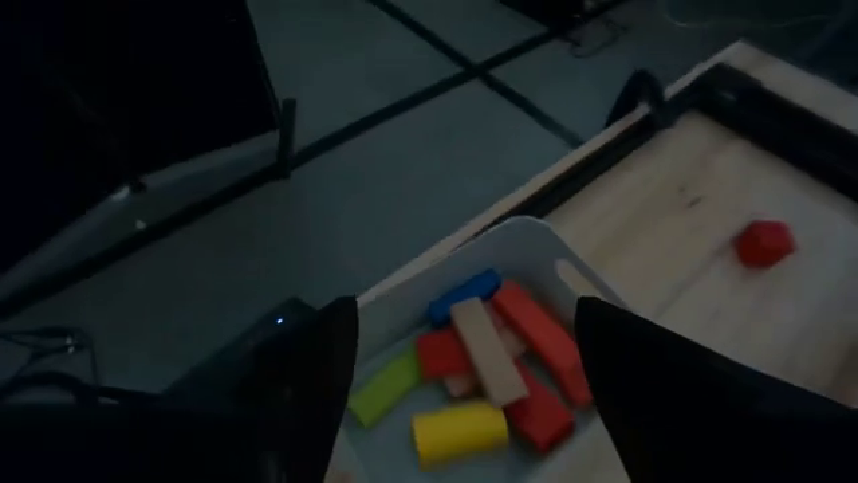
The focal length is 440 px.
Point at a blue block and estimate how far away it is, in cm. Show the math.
Location: (480, 286)
Edge pixels: (430, 319), (499, 275)
Size in pixels = sqrt((499 - 430)^2 + (319 - 275)^2) = 82 px
True size: about 6.4 cm
Depth = focal length * true size / size in pixels = 440 * 6.4 / 82 = 34.3 cm
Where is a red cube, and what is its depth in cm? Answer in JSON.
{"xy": [764, 243], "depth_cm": 37.3}
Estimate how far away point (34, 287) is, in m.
1.299
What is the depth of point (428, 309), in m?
0.328
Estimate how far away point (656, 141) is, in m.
0.483
